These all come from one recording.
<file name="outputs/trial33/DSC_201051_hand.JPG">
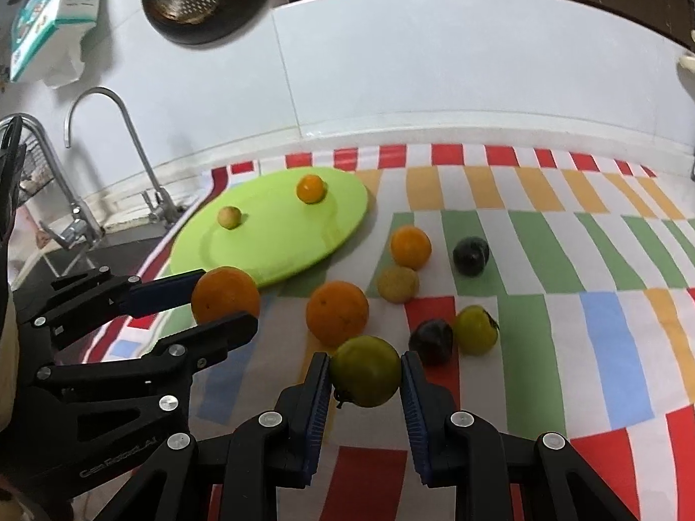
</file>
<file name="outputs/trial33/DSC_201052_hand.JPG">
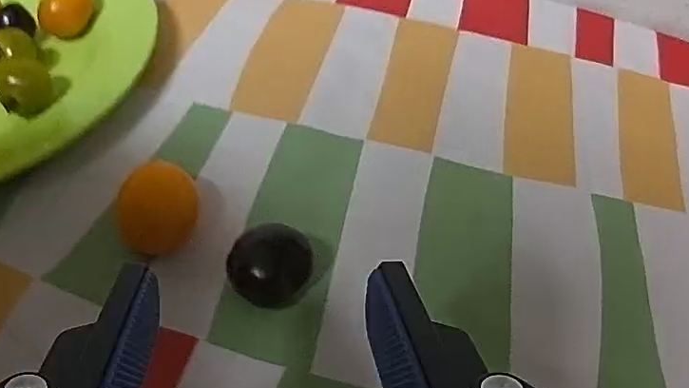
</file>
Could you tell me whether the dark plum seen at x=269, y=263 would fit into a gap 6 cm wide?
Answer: yes
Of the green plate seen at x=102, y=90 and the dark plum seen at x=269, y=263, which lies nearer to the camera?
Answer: The dark plum is closest.
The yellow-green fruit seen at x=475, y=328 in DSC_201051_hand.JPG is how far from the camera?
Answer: Its depth is about 16.9 cm.
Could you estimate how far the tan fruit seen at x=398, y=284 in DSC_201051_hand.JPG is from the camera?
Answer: 20.9 cm from the camera.
